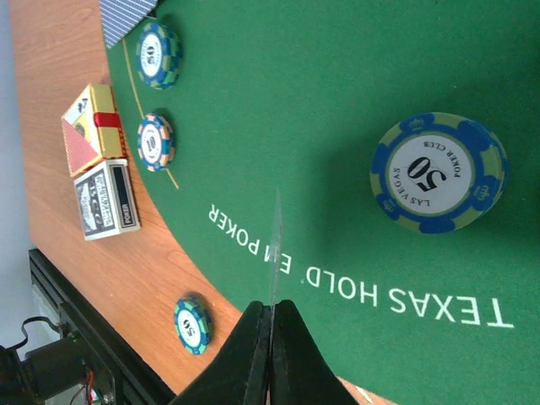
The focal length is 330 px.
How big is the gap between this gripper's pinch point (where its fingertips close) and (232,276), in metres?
0.118

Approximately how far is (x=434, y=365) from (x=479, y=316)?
29 millimetres

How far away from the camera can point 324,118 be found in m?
0.150

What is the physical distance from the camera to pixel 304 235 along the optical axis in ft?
0.547

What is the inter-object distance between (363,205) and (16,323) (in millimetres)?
776

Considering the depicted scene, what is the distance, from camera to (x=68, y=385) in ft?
1.333

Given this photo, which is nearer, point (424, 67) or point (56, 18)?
point (424, 67)

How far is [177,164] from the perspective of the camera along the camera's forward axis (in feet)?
0.772

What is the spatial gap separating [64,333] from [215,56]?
48.6 centimetres

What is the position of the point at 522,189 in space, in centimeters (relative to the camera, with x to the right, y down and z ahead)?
(8.1, -0.4, 10.4)

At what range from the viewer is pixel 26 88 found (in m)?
0.481

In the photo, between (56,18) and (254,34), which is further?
(56,18)

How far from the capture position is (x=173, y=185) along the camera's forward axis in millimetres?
242

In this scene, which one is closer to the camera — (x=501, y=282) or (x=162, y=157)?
(x=501, y=282)

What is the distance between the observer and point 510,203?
107mm

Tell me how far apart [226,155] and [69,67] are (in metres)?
0.278

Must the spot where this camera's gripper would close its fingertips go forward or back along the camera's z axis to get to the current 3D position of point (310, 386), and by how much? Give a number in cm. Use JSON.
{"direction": "back", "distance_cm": 4.1}

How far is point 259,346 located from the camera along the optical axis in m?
0.069

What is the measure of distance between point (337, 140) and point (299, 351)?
103 millimetres

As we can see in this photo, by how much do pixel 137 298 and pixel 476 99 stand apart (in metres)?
0.310

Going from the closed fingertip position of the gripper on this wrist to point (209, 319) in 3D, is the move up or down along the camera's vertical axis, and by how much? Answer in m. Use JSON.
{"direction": "down", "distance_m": 0.049}

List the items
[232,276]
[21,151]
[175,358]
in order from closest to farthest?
[232,276] < [175,358] < [21,151]

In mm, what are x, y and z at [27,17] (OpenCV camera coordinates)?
(-324, -246, 436)

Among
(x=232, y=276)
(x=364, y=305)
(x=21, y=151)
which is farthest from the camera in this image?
(x=21, y=151)

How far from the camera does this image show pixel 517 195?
10.6 centimetres

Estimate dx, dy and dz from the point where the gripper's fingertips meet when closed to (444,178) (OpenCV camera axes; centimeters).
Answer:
(5.4, -4.1, 0.9)

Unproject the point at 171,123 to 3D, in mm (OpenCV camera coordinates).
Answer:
(-70, -55, 233)
